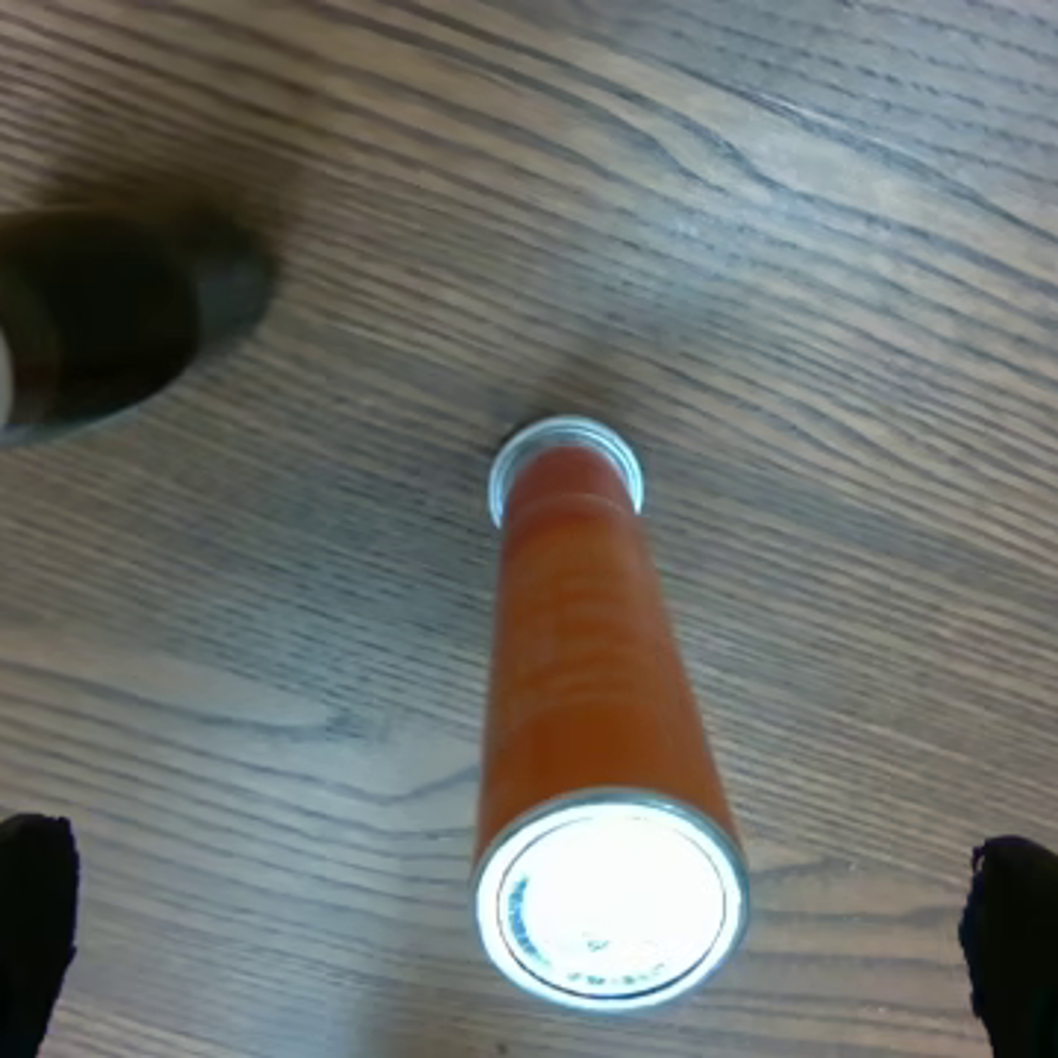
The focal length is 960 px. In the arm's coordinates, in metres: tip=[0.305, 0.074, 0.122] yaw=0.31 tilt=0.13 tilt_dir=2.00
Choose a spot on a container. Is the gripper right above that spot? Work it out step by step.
Container: at (609, 853)
Going straight down, the gripper lands at: (510, 870)
Gap right in the image ≈ 0.009 m
Gap up in the image ≈ 0.006 m
Image right, in the arm's axes = (cos(yaw), sin(yaw)) = (cos(0.31), sin(0.31)) = (0.952, 0.305)
Image up, in the arm's axes = (-sin(yaw), cos(yaw)) = (-0.305, 0.952)
Move = gap right × image right + gap up × image up = 0.009 × (0.952, 0.305) + 0.006 × (-0.305, 0.952) = (0.007, 0.008) m
Target = tip + move = (0.305, 0.074) + (0.007, 0.008) = (0.312, 0.082) m
Length of the move = √(0.007² + 0.008²) = 0.011 m
Lined up (within 0.02 m)? 0.011 < 0.02, so yes
